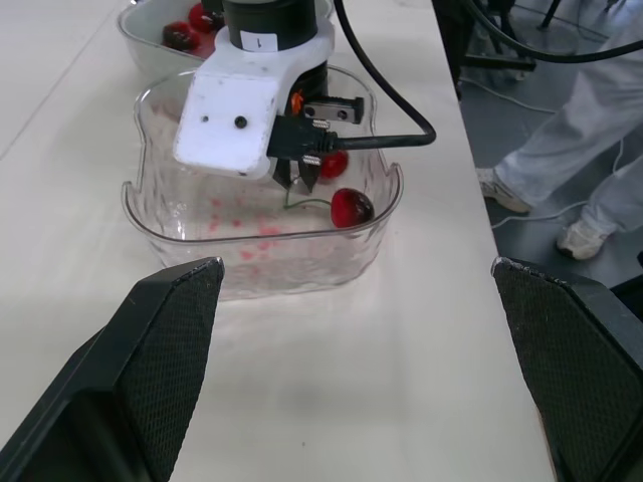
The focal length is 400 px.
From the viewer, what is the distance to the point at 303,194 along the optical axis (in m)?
0.30

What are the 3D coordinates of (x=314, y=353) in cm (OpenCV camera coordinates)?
(-0.6, 6.7, 23.3)

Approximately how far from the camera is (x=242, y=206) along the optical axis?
29.4 centimetres

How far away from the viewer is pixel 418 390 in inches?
8.83

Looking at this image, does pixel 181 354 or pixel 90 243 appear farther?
pixel 90 243

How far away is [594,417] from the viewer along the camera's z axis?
65 mm

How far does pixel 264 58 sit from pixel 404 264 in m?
0.16

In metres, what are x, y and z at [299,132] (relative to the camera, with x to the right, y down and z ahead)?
(-0.011, -0.048, 0.175)

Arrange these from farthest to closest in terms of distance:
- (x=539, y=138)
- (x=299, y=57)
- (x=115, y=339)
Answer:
(x=539, y=138)
(x=299, y=57)
(x=115, y=339)

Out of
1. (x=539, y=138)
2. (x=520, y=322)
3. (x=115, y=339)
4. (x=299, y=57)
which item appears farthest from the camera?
(x=539, y=138)

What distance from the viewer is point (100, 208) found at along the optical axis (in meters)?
0.28

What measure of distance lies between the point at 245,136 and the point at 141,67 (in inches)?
8.29

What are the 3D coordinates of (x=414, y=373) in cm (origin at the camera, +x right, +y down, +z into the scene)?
(5.2, 7.7, 23.0)

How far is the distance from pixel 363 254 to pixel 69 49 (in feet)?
1.28

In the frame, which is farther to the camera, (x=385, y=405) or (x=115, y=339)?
(x=385, y=405)

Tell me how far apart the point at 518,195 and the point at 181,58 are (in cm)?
125.2

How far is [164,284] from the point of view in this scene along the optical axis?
0.243 ft

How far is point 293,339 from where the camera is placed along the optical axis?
238mm

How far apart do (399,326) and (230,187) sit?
6.36 inches

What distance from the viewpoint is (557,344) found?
0.246ft

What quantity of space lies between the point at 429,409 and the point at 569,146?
116.8cm

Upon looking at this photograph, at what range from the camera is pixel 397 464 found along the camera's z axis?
20.0 cm
